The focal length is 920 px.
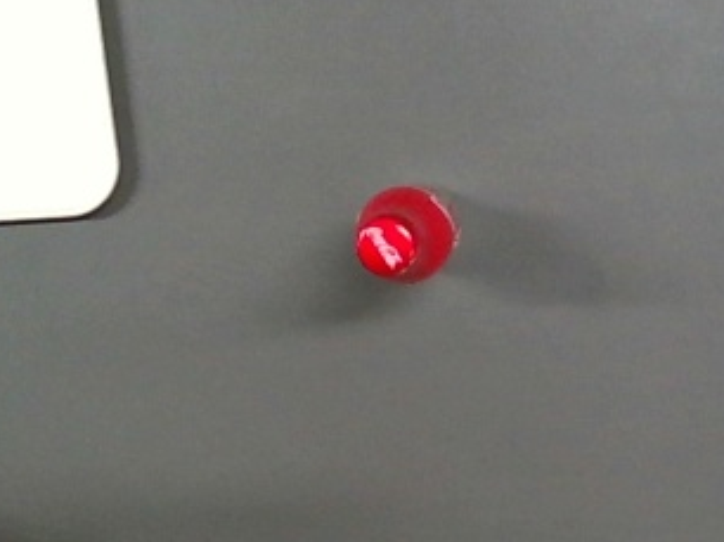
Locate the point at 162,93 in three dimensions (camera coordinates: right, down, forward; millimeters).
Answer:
(-125, -112, 624)

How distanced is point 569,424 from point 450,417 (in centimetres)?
8.2

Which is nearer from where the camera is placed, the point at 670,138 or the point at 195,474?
the point at 670,138

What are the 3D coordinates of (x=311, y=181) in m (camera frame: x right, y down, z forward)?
(-0.031, -0.057, 0.616)

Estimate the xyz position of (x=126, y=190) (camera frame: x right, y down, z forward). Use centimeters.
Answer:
(-15.0, -5.1, 63.4)

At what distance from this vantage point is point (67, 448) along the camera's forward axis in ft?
2.173

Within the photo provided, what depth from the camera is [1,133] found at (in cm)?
64.1

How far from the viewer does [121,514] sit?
66.1 cm

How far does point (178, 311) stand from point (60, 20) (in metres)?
0.196

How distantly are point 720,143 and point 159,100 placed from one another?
363 mm

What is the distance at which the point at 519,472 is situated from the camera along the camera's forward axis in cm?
61.6

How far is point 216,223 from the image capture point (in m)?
0.628

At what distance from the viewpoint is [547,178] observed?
0.593 m

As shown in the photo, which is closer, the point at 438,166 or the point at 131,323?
the point at 438,166

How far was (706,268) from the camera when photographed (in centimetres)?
58.4

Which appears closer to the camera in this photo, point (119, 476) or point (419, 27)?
point (419, 27)

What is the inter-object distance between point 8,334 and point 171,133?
179mm

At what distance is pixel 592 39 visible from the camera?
57.9cm

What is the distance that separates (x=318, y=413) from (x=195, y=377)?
0.284 ft

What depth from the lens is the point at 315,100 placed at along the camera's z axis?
0.610 meters

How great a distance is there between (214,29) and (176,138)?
73 mm
